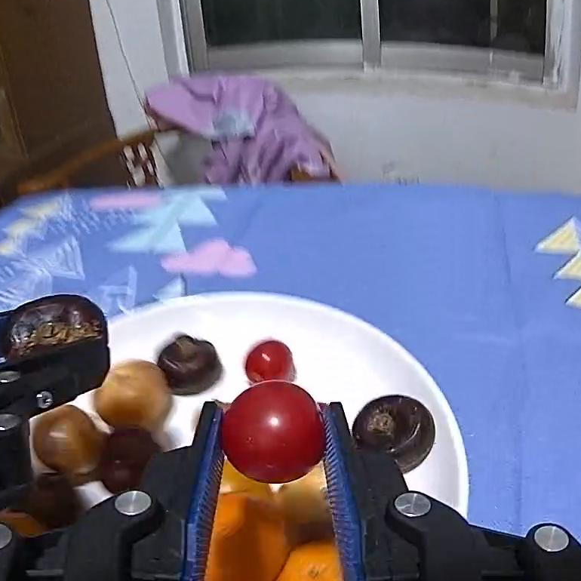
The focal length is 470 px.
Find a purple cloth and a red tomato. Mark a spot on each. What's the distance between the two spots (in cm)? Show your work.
Purple cloth: at (253, 123), depth ≈ 96.2 cm
Red tomato: at (273, 436), depth ≈ 11.1 cm
Gap across the image ≈ 41.9 cm
Depth gap = 96.2 - 11.1 = 85.1 cm
Total distance = √(gap across the image² + depth gap²) = √(41.9² + 85.1²) = 94.9 cm
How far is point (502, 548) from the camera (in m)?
0.07
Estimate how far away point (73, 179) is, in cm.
100.6
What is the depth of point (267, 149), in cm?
94.2
